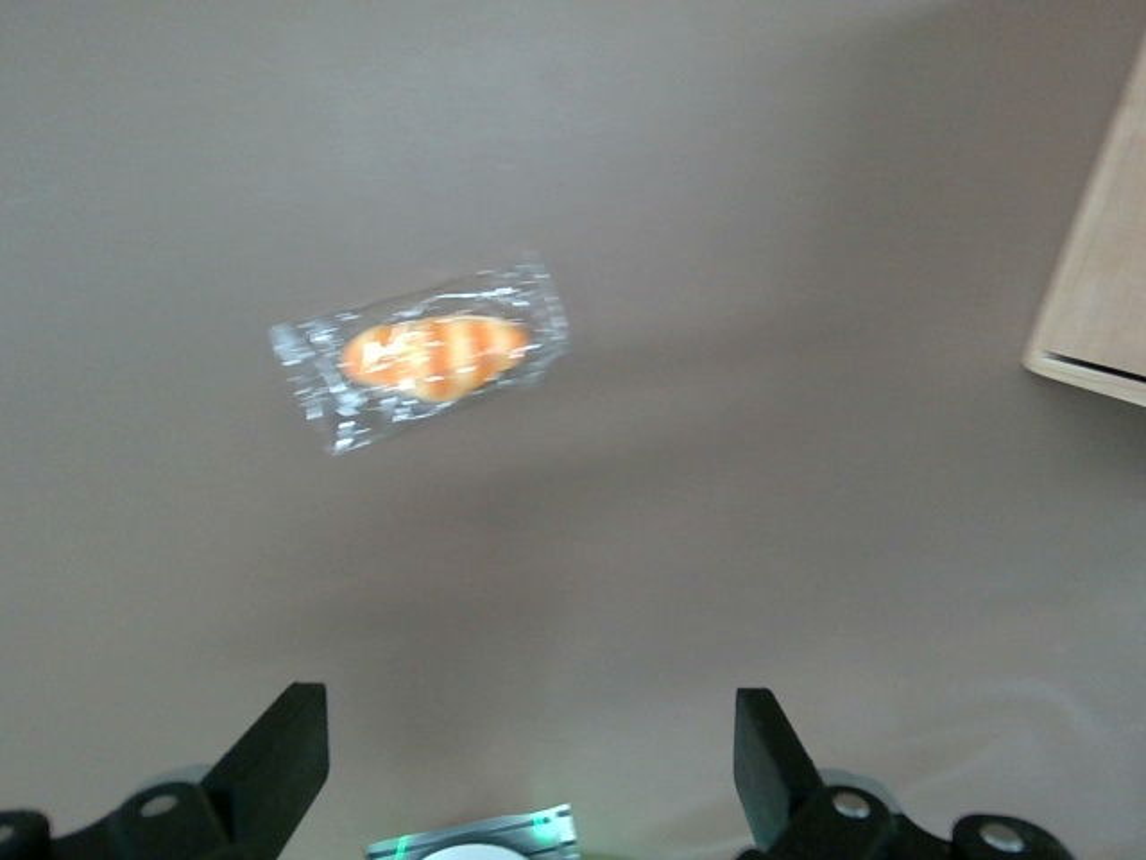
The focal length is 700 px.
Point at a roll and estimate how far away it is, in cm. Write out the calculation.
Location: (427, 355)
Edge pixels: (295, 393), (565, 321)
Span in pixels = √((565 - 295)² + (393 - 321)²) = 279 px
Actual span ≈ 19.7 cm
Distance from the camera = focal length · actual span / span in pixels = 700 · 19.7 / 279 = 49.4 cm
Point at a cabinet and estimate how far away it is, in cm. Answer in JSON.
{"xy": [1096, 269], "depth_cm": 50.3}
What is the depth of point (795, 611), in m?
0.587
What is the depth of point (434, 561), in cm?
53.8
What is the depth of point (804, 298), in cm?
50.6
